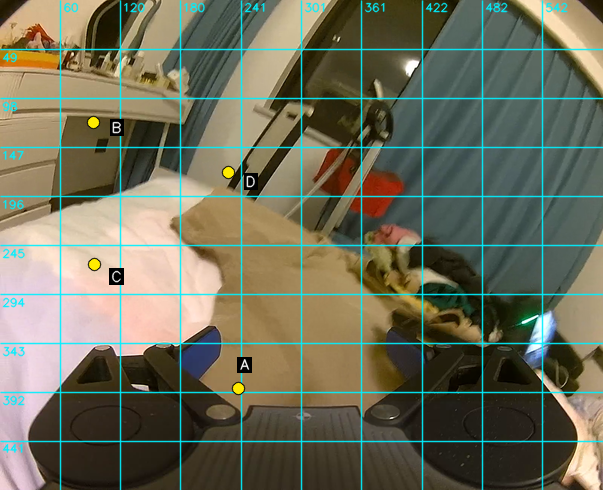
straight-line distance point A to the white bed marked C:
7 in
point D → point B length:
37 in
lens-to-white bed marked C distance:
9 in
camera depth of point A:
8 in
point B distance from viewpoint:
44 in
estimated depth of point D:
65 in
